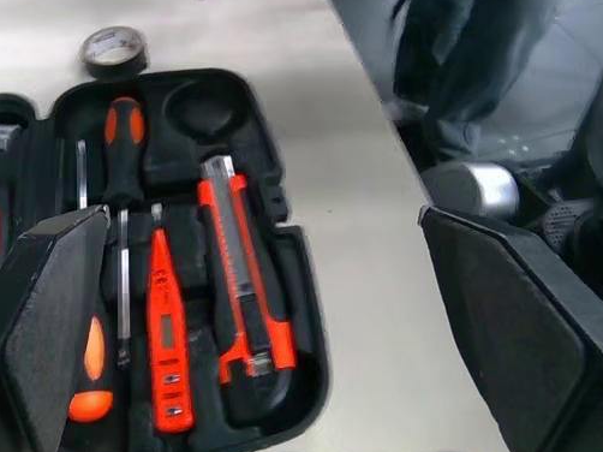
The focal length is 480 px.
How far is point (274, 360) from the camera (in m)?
0.223
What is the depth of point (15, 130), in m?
0.305
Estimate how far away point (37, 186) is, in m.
0.274
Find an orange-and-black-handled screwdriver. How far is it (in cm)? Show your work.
Pixel: (165, 311)
Edge pixels: (158, 204), (174, 432)
Apparent span = √((174 − 158)² + (432 − 204)²) = 229 px
True span ≈ 12.3 cm
Depth = focal length × true span ÷ apparent span = 480 × 12.3 ÷ 229 = 25.8 cm
